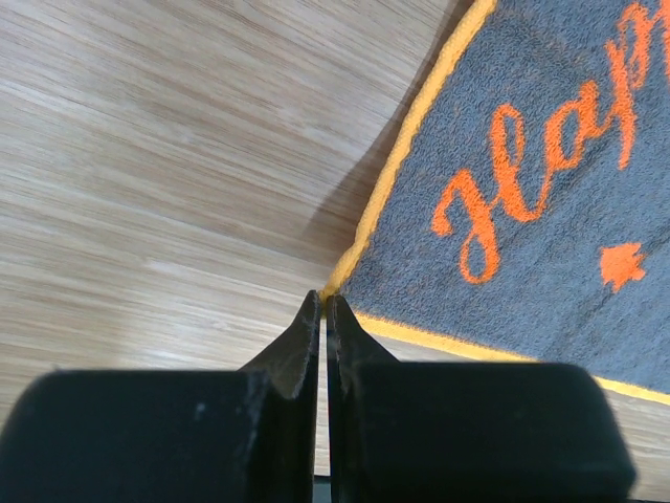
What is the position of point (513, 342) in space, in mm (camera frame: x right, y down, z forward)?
(91, 45, 209)

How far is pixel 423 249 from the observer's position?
0.556ft

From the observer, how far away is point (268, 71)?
0.126 metres

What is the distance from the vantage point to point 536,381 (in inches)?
1.33

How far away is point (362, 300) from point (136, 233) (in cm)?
9.2

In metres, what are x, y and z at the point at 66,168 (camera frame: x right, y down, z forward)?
(-0.085, -0.027, 0.129)

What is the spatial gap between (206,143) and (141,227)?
39mm

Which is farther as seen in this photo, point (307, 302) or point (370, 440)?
point (307, 302)

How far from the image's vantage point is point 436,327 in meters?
0.192

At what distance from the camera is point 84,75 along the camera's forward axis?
0.384ft

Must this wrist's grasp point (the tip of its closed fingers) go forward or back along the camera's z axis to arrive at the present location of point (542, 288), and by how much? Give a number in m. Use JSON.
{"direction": "forward", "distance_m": 0.046}

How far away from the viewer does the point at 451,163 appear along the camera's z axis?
0.503 feet

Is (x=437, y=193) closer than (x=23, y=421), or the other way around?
(x=23, y=421)

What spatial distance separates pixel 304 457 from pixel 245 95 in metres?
0.107

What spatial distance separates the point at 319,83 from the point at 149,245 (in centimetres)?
8.3

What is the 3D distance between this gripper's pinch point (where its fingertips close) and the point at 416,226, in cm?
4.8

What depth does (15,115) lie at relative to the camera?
119 millimetres

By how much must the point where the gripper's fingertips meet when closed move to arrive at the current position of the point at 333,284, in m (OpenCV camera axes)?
(0.002, -0.006, 0.017)

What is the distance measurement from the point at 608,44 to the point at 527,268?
92 millimetres

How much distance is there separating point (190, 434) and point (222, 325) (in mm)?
148

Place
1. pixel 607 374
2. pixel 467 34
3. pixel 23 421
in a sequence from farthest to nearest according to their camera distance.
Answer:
pixel 607 374, pixel 467 34, pixel 23 421

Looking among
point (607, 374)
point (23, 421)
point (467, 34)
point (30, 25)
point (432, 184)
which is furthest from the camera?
point (607, 374)

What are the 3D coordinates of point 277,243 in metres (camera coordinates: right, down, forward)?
(-0.022, -0.004, 0.159)

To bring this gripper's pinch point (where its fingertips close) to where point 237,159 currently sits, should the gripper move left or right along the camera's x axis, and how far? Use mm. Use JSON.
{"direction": "left", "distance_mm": 30}

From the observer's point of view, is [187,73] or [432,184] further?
[432,184]

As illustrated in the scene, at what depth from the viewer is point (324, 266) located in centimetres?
16.9

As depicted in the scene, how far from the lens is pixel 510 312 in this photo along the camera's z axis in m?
0.198
